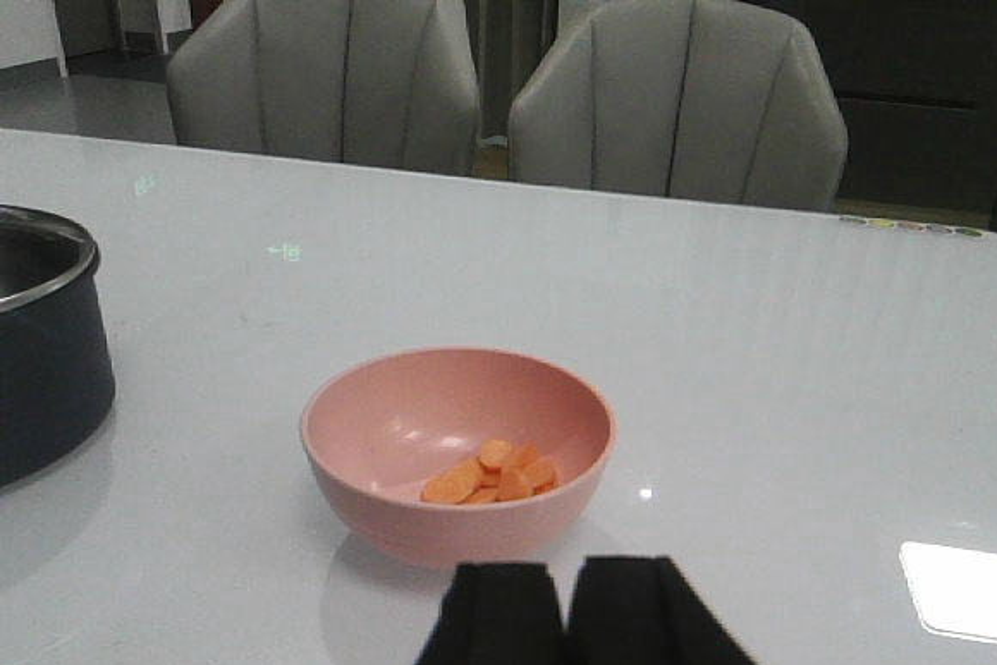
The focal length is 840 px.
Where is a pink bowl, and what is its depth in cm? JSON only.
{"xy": [396, 420], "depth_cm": 41.1}
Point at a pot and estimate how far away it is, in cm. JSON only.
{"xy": [55, 361], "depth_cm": 39.0}
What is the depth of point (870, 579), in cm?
37.8
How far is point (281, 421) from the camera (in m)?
0.460
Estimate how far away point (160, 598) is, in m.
0.340
